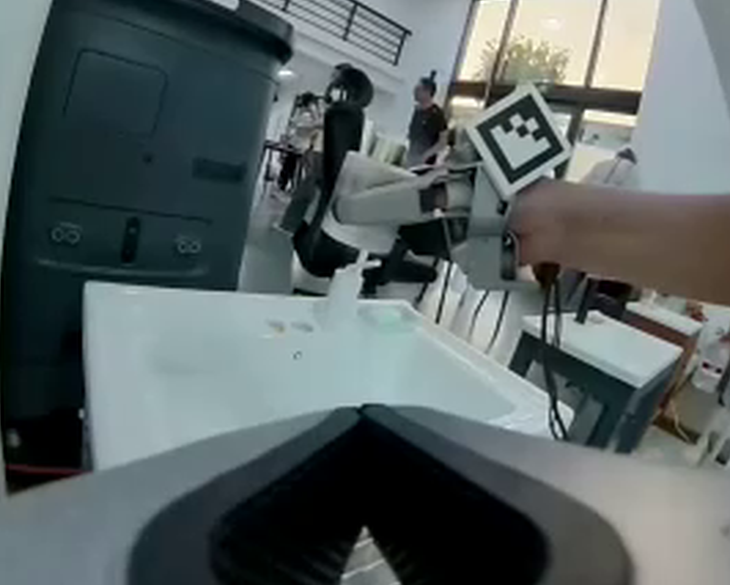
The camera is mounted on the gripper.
[request] please estimate depth for the spot at pixel <629, 64>
Round it.
[reply] 423 cm
[request] Work out how far the spot at pixel <670, 108> is from the camera's viewpoint. Round it.
[reply] 374 cm
[request] Which is closer: the spot at pixel <157, 350>, the spot at pixel <437, 212>?
[reply] the spot at pixel <437, 212>
[request] How far are the spot at pixel <437, 212> and the spot at pixel <574, 12> from each other? Round it.
[reply] 648 cm
[request] How far away does the spot at pixel <574, 12> sit from the point where this was shot? Round it.
[reply] 465 cm
[request] Tell me the distance from the viewpoint to the spot at pixel <665, 325>. Round it.
[reply] 223 cm
[request] distance camera the spot at pixel <660, 380>
Round it.
[reply] 134 cm
